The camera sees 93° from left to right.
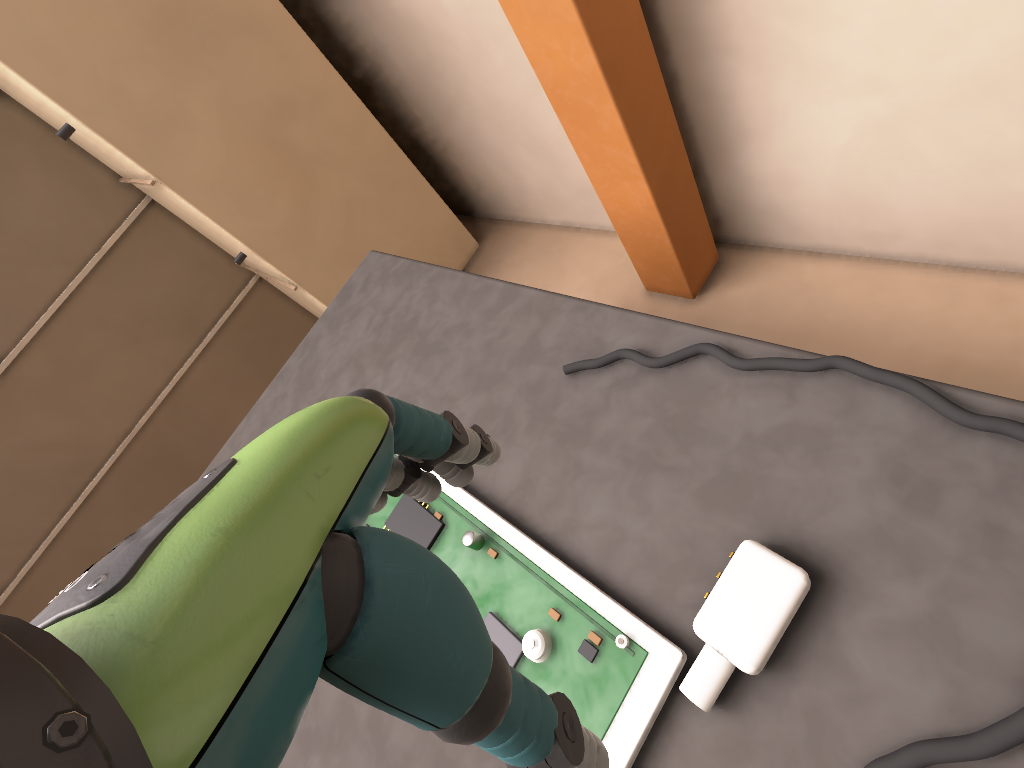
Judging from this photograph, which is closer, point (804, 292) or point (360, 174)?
point (804, 292)

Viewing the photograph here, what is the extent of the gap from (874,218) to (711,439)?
1029 millimetres

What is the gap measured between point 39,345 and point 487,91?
1.972 metres

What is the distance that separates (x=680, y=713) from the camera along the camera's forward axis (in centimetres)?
43.2

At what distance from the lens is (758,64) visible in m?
1.017

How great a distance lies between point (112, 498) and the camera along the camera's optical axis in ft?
7.291

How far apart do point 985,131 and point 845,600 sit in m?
0.999

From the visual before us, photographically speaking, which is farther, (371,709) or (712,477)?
(371,709)

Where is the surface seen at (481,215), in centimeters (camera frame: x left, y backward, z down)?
(15.0, -238.1, -82.6)

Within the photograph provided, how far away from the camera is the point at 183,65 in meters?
1.385

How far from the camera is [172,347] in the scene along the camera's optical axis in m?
2.204

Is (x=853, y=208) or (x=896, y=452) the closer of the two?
(x=896, y=452)

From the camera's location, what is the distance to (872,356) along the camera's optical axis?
1167 mm

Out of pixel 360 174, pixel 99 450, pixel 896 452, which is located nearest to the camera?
pixel 896 452

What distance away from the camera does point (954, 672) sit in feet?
1.178

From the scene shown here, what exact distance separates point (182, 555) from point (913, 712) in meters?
0.500

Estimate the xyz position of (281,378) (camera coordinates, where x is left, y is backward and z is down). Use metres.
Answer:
(0.536, -1.128, -0.013)

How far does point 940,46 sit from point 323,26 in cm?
184.5

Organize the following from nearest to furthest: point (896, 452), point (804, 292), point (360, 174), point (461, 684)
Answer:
point (461, 684)
point (896, 452)
point (804, 292)
point (360, 174)

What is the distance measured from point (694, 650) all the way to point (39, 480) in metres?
2.665

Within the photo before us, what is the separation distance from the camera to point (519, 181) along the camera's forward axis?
75.72 inches

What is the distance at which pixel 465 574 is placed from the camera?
60.7cm

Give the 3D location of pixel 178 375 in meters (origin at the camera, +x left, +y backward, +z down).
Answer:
(1.536, -2.235, -0.039)
